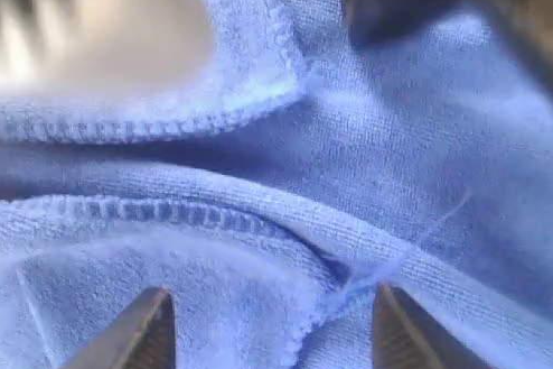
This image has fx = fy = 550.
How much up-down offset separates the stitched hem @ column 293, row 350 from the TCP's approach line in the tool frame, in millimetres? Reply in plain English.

Estimate: 38 mm down.

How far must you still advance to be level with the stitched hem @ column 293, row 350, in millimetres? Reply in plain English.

The stitched hem @ column 293, row 350 is 41 mm ahead.

